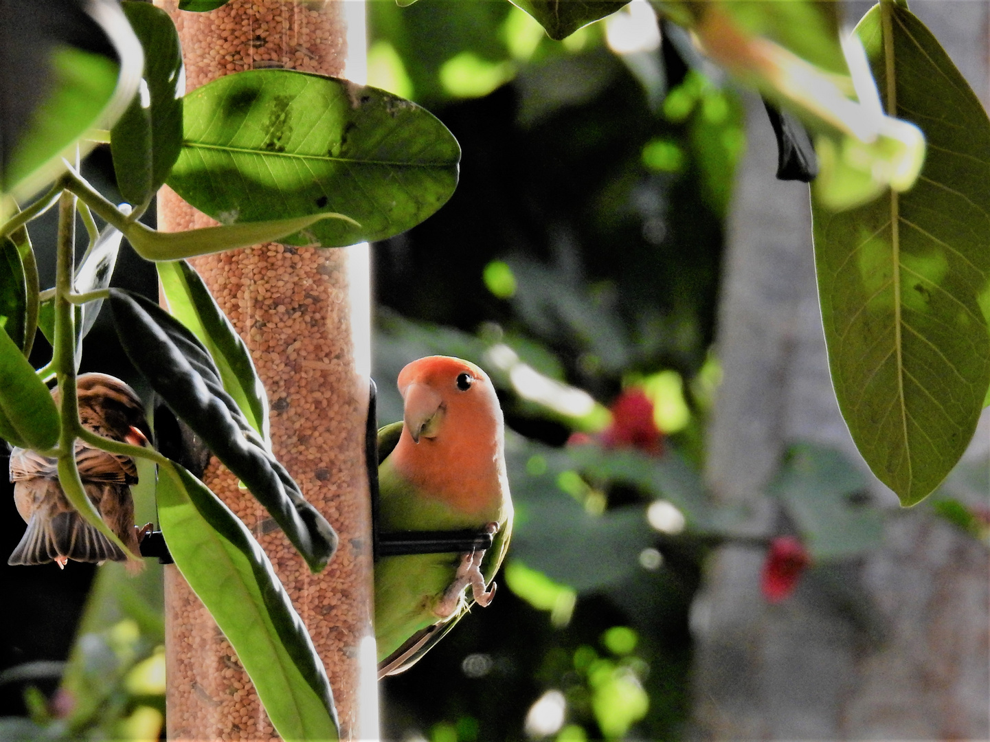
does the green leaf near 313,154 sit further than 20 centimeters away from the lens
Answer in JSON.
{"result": true}
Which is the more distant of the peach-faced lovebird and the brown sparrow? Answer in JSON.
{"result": "peach-faced lovebird"}
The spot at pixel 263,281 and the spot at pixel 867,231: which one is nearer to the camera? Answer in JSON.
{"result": "spot at pixel 867,231"}
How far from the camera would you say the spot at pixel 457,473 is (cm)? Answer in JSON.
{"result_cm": 77.1}
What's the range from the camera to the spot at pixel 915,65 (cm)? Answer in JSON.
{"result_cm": 59.1}
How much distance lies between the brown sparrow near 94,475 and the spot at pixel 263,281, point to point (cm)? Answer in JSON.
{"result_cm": 12.6}
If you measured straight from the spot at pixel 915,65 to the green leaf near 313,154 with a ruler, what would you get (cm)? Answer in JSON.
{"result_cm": 23.3}
